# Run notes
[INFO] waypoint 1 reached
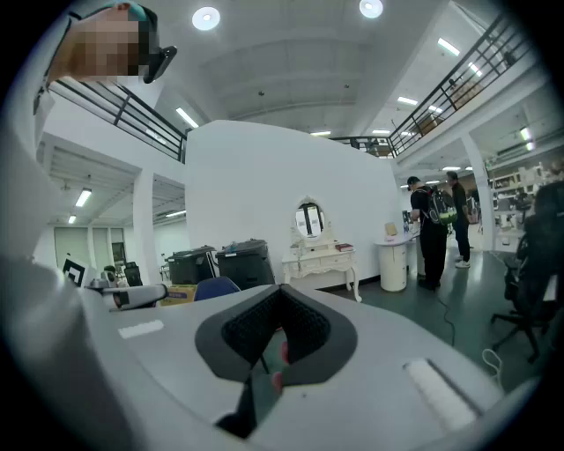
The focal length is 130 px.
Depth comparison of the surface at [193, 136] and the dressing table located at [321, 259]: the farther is the surface at [193, 136].
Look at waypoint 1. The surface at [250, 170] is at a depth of 2.16 meters.
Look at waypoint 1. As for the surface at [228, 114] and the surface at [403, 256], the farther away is the surface at [228, 114].
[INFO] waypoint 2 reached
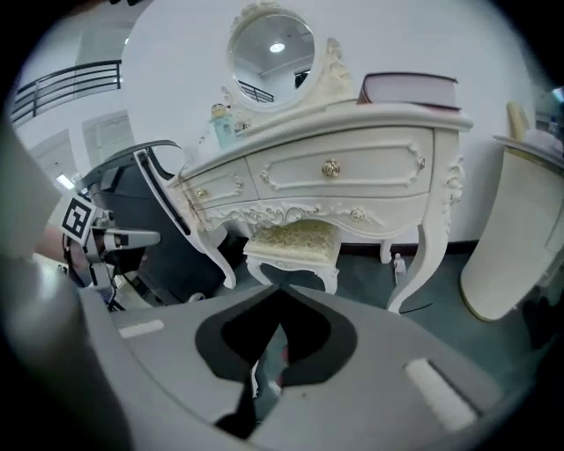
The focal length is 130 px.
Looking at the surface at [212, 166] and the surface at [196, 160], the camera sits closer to the surface at [212, 166].
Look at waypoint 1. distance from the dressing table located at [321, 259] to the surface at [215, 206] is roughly 1.92 meters
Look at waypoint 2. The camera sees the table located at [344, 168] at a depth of 0.22 meters.
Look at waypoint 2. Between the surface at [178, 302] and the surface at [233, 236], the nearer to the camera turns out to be the surface at [178, 302].
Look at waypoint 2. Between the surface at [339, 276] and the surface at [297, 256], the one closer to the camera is the surface at [297, 256].
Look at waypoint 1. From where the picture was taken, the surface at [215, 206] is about 2.21 meters away.
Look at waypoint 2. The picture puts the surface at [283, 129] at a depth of 0.22 meters.
